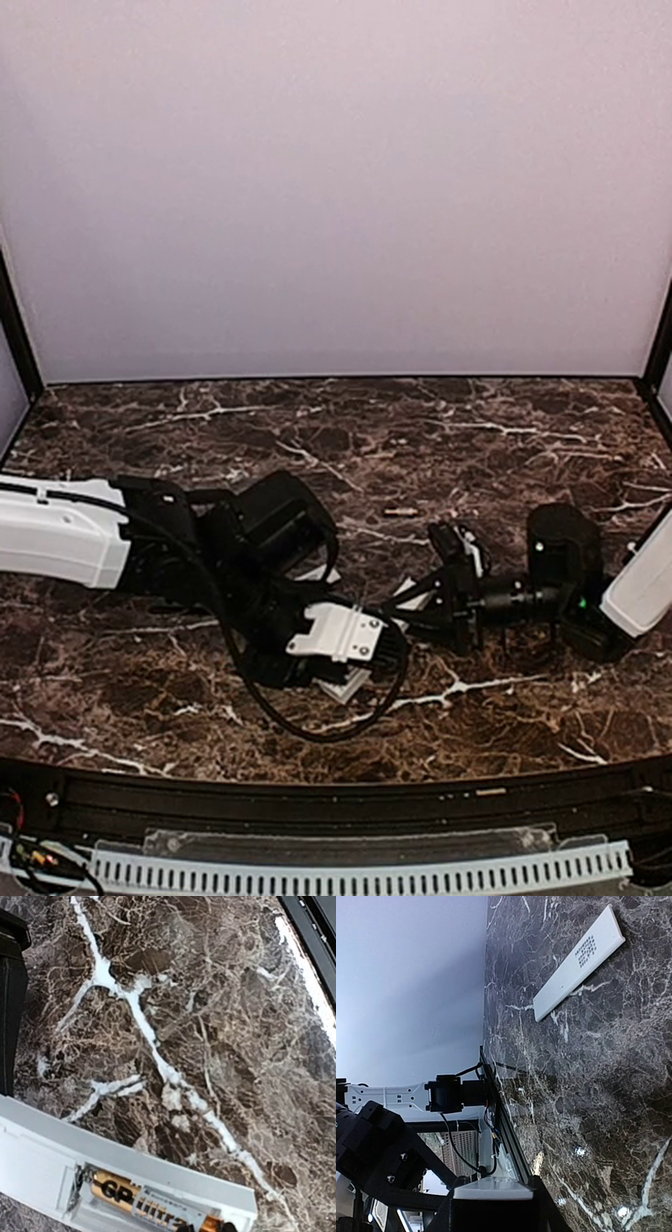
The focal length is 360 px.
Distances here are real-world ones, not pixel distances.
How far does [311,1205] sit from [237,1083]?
0.252ft

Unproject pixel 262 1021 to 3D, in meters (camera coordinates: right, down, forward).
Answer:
(0.049, -0.022, 0.179)

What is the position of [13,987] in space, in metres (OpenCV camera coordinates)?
(-0.064, -0.030, 0.134)

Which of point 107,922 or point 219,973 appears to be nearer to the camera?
point 219,973

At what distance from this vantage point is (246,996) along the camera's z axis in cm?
18.2

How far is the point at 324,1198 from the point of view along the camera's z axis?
0.538ft

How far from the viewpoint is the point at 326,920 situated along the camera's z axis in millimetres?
173

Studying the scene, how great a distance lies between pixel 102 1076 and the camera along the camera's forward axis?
0.20 meters

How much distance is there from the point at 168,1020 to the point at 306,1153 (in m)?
0.10

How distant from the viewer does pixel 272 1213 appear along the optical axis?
0.559 ft

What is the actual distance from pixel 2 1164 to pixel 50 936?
161 millimetres

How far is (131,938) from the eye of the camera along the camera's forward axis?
20.2cm

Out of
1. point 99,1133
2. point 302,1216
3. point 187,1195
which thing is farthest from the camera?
point 99,1133

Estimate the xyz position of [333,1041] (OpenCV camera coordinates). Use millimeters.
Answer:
(85, -11, 169)

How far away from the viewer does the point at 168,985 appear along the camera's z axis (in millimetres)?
193

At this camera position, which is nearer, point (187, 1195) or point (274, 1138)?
point (187, 1195)

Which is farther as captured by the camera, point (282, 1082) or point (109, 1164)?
point (282, 1082)

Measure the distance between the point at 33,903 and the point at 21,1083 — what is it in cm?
12.6

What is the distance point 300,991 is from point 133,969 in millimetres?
94

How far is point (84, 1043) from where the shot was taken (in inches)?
8.04

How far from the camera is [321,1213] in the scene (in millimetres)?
163

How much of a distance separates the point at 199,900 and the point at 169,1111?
12.2 centimetres

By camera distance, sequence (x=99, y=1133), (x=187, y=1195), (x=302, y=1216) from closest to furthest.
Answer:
(x=187, y=1195) → (x=302, y=1216) → (x=99, y=1133)
